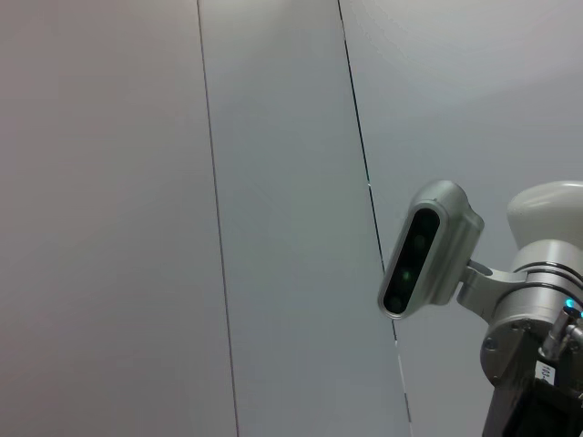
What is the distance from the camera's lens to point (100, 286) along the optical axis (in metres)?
0.489

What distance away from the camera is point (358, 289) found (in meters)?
0.873

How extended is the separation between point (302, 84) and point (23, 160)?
51.6cm

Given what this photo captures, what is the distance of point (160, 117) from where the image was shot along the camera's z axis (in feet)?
1.977

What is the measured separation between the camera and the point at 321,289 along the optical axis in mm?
783

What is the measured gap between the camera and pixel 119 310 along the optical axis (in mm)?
500

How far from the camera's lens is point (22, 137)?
1.526 feet

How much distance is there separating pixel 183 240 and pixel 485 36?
0.604 m

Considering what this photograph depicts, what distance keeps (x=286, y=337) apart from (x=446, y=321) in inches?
13.58

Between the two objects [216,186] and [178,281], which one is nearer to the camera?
[178,281]

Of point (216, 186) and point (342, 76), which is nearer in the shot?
point (216, 186)

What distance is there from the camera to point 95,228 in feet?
1.639

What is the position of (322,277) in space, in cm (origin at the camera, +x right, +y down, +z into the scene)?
(5.4, 8.1, 79.5)

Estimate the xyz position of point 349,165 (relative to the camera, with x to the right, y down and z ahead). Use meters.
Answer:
(0.109, -0.096, 0.948)

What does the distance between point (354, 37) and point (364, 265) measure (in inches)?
17.05

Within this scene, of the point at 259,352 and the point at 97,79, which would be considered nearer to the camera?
the point at 97,79

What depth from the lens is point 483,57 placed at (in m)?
0.884

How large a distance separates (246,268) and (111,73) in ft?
0.856

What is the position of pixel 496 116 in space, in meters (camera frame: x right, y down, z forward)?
(0.327, -0.162, 0.869)

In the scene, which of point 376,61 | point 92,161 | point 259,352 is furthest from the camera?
point 376,61

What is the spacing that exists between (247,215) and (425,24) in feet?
1.663

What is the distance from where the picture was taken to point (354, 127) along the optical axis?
100.1 centimetres

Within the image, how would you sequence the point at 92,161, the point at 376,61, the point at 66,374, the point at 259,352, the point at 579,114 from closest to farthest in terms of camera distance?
the point at 66,374 < the point at 92,161 < the point at 259,352 < the point at 579,114 < the point at 376,61
